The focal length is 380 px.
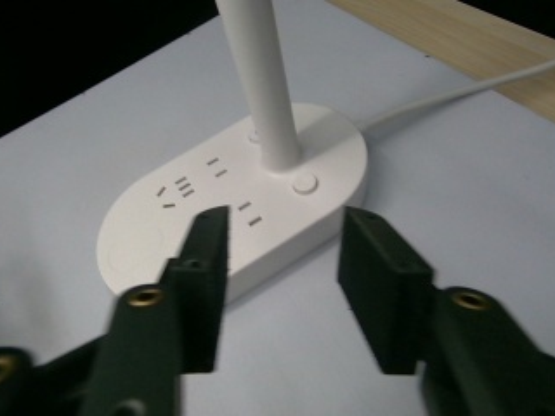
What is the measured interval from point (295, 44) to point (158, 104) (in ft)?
0.460

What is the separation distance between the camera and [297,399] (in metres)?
0.191

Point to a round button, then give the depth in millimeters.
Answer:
[306,184], 224 millimeters

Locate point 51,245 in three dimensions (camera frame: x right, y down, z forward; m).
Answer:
(-0.173, 0.029, 0.275)

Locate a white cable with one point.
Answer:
[477, 85]

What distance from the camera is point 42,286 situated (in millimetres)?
255

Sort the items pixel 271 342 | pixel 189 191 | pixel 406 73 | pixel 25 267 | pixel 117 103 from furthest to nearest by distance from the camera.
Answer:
pixel 117 103, pixel 406 73, pixel 25 267, pixel 189 191, pixel 271 342

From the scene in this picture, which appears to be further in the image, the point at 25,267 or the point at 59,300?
the point at 25,267

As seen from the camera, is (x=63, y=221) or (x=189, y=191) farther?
(x=63, y=221)

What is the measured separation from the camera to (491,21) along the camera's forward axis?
346mm

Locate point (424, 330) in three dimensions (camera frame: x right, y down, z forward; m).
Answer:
(0.028, 0.024, 0.076)

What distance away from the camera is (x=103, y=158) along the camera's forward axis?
31.7 cm

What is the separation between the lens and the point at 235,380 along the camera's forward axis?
201mm

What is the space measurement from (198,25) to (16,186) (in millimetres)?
278

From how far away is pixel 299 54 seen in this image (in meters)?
0.345

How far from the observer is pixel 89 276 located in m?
0.254

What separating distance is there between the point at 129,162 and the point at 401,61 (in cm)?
23.9

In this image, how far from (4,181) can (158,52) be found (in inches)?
7.85

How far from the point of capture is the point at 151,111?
34.0 centimetres
